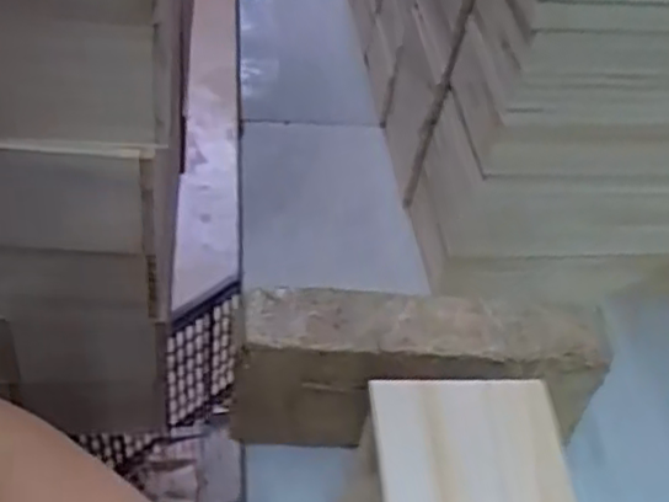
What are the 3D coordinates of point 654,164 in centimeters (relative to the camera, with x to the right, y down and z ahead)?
(19.1, -5.2, 50.6)

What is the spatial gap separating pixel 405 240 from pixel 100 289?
0.762 ft

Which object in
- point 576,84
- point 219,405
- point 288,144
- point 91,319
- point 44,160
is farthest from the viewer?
point 219,405

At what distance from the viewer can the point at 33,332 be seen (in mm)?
639

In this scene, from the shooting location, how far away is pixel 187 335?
1138mm

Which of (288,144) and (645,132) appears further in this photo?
(288,144)

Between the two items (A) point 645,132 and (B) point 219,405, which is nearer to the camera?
(A) point 645,132

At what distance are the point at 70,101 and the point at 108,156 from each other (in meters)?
0.04

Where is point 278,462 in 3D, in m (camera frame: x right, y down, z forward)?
(-0.035, 0.131, 0.524)

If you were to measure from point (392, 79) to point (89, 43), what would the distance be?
0.31 m

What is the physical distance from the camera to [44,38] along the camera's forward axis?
17.30 inches

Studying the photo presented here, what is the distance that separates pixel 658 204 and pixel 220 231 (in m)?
1.14

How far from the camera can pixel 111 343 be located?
26.08 inches

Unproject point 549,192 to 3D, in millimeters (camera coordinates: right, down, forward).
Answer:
(130, -35, 513)

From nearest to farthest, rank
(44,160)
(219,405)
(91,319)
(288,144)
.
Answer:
1. (44,160)
2. (91,319)
3. (288,144)
4. (219,405)

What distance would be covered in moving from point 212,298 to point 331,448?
2.008 feet

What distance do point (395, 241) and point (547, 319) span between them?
0.632 feet

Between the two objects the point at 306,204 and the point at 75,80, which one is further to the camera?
the point at 306,204

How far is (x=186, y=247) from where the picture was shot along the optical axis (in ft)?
4.74

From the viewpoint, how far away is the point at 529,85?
17.40 inches

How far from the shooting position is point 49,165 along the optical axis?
498 millimetres

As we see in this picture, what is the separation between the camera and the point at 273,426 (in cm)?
50.0

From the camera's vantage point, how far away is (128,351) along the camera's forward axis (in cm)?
67.7
